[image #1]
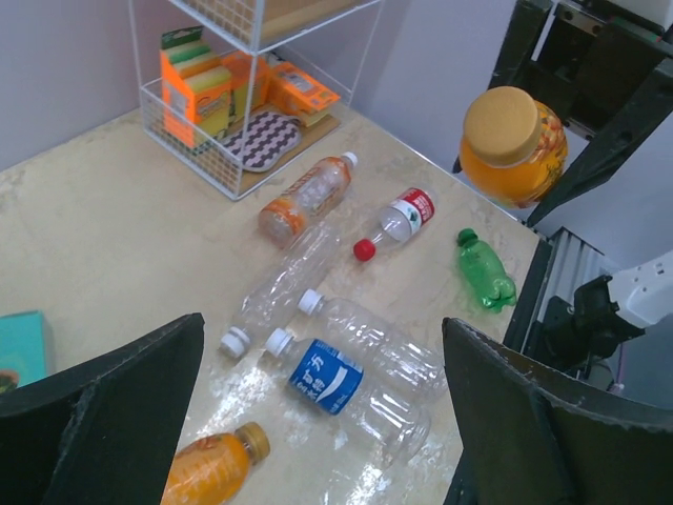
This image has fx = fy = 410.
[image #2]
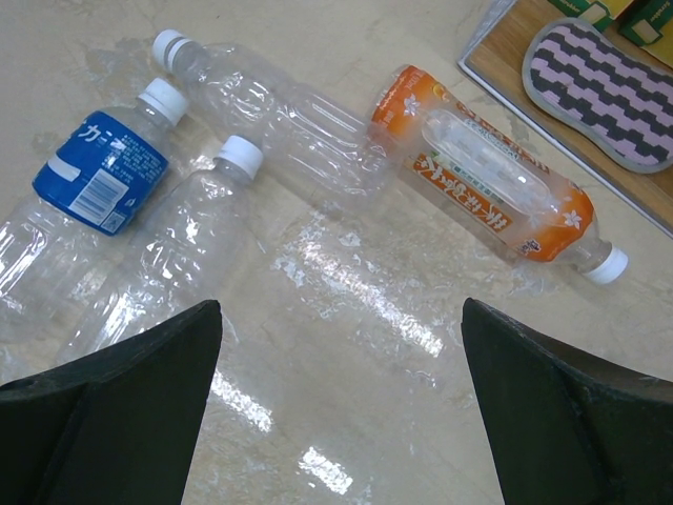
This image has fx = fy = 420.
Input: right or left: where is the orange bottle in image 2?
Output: right
